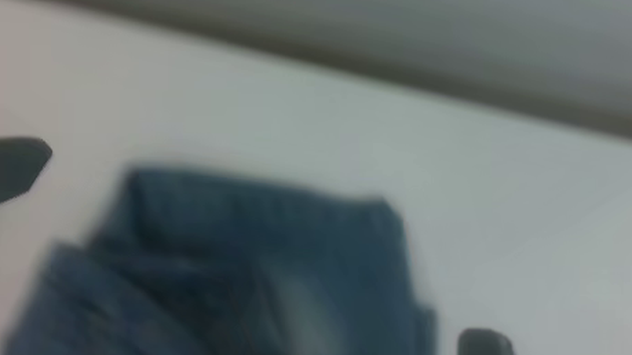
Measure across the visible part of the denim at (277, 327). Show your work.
Physical size ≈ 28.8 cm
Opposite edges: (15, 327), (433, 327)
Size in the image = 433 - 15 = 418 px
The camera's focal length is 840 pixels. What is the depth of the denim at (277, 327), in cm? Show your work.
Distance = focal length × physical size / size in the image = 840 × 28.8 / 418 = 57.9 cm
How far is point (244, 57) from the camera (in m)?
0.690
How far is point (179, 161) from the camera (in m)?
0.666
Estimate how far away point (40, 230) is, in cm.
65.5
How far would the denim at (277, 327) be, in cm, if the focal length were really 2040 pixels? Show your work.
Distance = focal length × physical size / size in the image = 2040 × 28.8 / 418 = 140.6 cm
